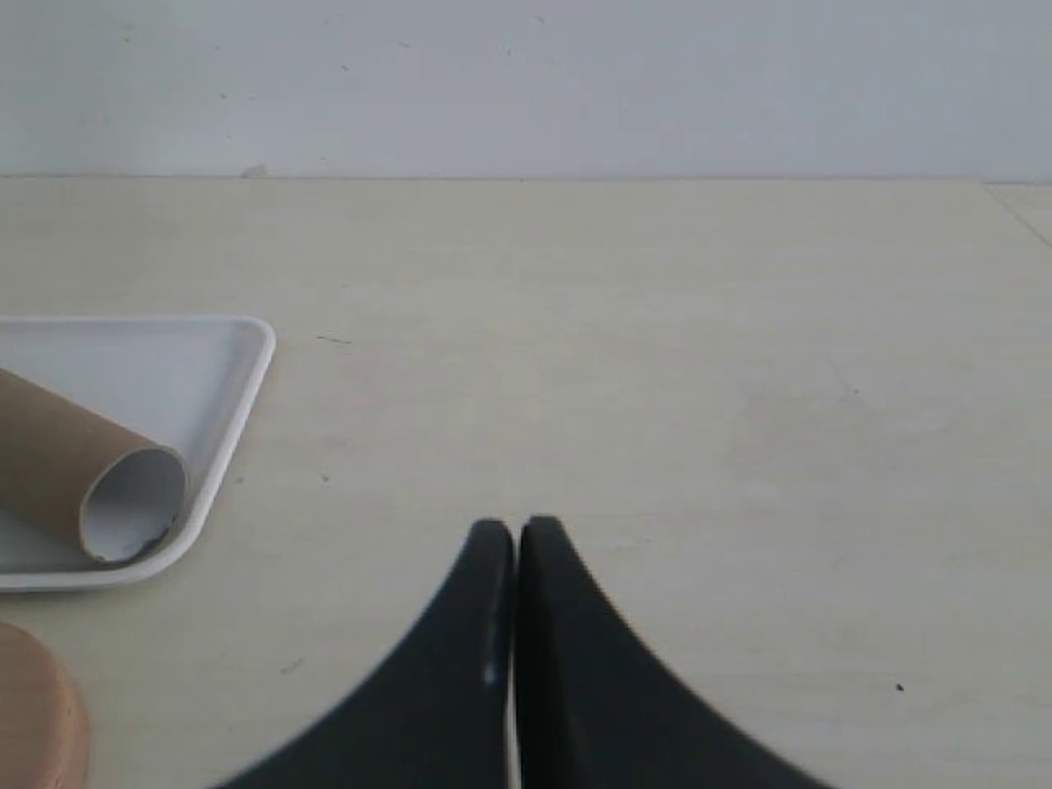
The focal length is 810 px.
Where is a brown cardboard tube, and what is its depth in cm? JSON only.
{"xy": [86, 480], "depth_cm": 31.7}
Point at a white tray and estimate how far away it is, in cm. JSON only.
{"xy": [181, 377], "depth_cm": 44.3}
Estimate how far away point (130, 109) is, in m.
0.65
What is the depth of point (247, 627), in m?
0.31
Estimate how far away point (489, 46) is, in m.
0.60
